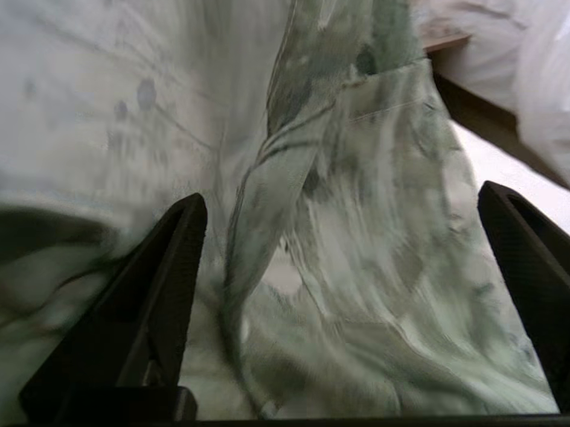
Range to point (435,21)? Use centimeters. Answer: 139.3 cm
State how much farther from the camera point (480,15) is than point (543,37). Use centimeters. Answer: 30.6 cm
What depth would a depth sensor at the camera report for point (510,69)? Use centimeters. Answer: 110.0 cm
